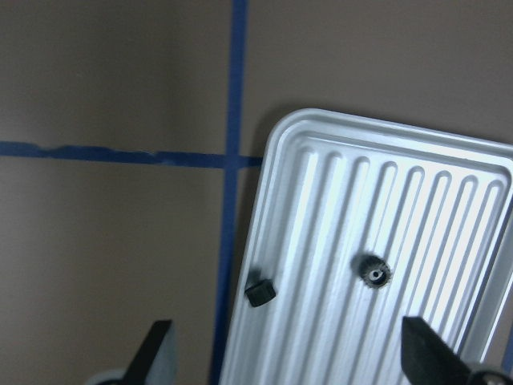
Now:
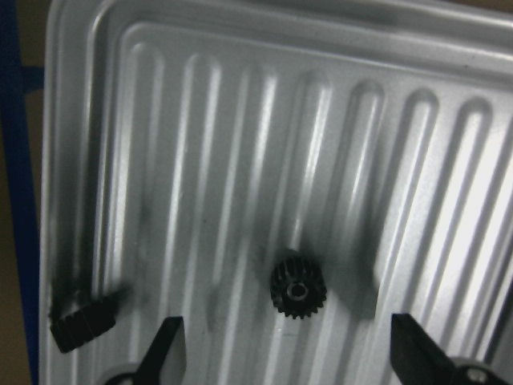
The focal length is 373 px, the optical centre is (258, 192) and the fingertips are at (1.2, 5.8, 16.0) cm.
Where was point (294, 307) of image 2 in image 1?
[372, 283]
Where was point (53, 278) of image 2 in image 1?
[250, 268]
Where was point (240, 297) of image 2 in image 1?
[341, 277]
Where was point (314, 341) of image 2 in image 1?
[379, 303]
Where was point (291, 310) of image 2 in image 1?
[370, 285]
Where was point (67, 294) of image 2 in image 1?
[254, 277]
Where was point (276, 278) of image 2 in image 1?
[364, 267]
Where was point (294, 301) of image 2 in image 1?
[372, 279]
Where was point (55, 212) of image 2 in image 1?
[259, 232]
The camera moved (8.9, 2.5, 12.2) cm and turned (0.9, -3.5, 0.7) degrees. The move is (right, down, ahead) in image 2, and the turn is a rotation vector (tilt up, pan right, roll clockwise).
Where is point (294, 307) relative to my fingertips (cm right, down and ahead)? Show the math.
Same point in image 1: (372, 283)
Lens distortion: small
Without the rotation = (372, 283) rotated by (-0.9, 3.5, -0.7) degrees = (399, 290)
Disparity in x = 399 - 294 = 105 px
Pixels from centre = 399 - 258 = 141 px
Depth = (focal length × move right - pixels from centre × move ahead) / disparity = (373 × 8.9 - 141 × 12.2) / 105 = (3319.7 - 1720.2) / 105 = 1599.5 / 105 = 15.2 cm
Right of the camera = (x - centre x) × depth / focal length = (294 - 258) × 15.2 / 373 = 1.5 cm
Down from the camera = (y - centre y) × depth / focal length = (307 - 192) × 15.2 / 373 = 4.7 cm
From the fingertips = (right, down, depth) - fingertips = (1.5, 4.7, 15.2) - (1.2, 5.8, 16.0) = (0.3, -1.1, -0.8) cm
Would the fingertips close on that exact spot? maybe
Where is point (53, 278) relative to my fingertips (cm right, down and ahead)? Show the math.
Same point in image 1: (250, 268)
Lens distortion: small
Without the rotation = (250, 268) rotated by (-0.9, 3.5, -0.7) degrees = (274, 274)
Disparity in x = 274 - 53 = 221 px
Pixels from centre = 274 - 258 = 16 px
Depth = (focal length × move right - pixels from centre × move ahead) / disparity = (373 × 8.9 - 16 × 12.2) / 221 = (3319.7 - 195.2) / 221 = 3124.5 / 221 = 14.1 cm
Right of the camera = (x - centre x) × depth / focal length = (53 - 258) × 14.1 / 373 = -7.7 cm
Down from the camera = (y - centre y) × depth / focal length = (278 - 192) × 14.1 / 373 = 3.3 cm
From the fingertips = (right, down, depth) - fingertips = (-7.7, 3.3, 14.1) - (1.2, 5.8, 16.0) = (-8.9, -2.5, -1.9) cm
Would the fingertips close on that exact spot? no
